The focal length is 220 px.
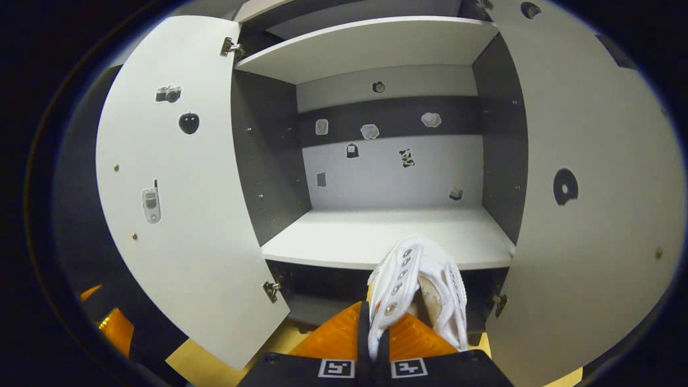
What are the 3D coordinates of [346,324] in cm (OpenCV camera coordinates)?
(-0.1, 8.6, 10.3)

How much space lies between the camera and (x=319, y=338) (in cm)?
8.6

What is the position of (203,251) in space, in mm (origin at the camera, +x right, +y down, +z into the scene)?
(-224, 96, 269)

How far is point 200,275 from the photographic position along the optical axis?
253 millimetres

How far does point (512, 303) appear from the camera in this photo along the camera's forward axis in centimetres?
20.7

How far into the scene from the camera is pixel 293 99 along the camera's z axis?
21.96 inches

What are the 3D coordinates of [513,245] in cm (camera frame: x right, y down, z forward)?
(28.9, 9.9, 26.9)

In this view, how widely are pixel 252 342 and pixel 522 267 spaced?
1.672 ft

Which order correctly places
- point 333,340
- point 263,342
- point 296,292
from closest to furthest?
point 333,340 → point 263,342 → point 296,292

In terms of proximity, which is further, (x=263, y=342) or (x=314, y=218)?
(x=314, y=218)

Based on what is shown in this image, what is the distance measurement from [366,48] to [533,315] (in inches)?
23.43

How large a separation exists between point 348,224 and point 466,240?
271mm

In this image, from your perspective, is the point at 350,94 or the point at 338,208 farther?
the point at 338,208

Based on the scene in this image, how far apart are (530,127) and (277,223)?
525 mm

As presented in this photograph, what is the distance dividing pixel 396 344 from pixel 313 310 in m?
0.443

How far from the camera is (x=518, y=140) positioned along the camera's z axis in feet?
0.804

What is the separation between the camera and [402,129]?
20.05 inches

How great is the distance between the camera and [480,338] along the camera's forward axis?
310mm

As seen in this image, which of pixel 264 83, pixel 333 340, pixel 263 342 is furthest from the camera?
pixel 264 83

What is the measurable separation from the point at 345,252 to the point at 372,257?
0.177 ft

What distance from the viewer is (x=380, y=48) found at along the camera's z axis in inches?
13.78

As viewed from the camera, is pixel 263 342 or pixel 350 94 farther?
pixel 350 94

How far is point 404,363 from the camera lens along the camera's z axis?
2.16 inches
